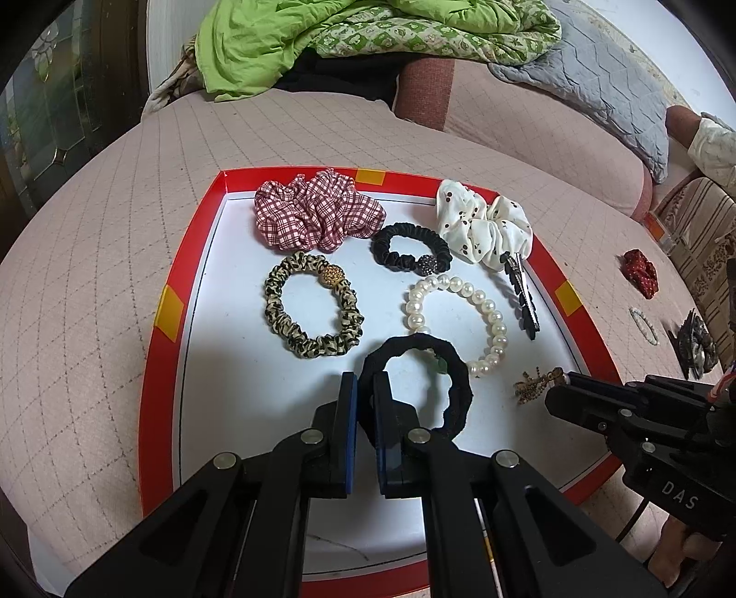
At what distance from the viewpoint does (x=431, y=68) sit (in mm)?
407

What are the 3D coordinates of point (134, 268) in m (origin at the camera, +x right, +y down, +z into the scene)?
(-0.168, -0.028, 0.153)

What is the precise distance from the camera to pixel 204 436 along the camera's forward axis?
0.340ft

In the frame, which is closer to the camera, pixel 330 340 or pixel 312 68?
pixel 330 340

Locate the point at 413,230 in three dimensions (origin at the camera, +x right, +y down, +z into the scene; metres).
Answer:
(0.036, -0.059, 0.206)

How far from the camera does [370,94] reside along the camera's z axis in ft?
1.592

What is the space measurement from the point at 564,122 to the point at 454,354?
669mm

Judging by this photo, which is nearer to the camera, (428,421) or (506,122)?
(428,421)

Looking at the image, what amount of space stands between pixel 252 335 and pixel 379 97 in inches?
24.14

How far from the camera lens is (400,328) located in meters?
0.155

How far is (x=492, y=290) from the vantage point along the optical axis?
19.3cm

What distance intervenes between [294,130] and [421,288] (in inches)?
12.27

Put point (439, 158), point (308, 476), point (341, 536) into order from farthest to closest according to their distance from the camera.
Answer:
point (439, 158), point (341, 536), point (308, 476)

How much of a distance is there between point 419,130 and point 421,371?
457mm

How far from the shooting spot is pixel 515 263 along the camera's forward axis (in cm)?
18.9

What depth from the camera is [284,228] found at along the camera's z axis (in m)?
0.163

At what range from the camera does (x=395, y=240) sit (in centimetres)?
20.2

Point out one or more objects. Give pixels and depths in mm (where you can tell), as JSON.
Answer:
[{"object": "red scrunchie", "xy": [640, 271]}, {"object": "thick black hair tie", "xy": [455, 372]}, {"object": "leopard hair tie", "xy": [313, 308]}, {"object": "pearl bracelet", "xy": [460, 317]}, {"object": "white dotted scrunchie", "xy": [483, 225], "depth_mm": 199}, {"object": "black beaded hair tie", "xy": [409, 250]}]
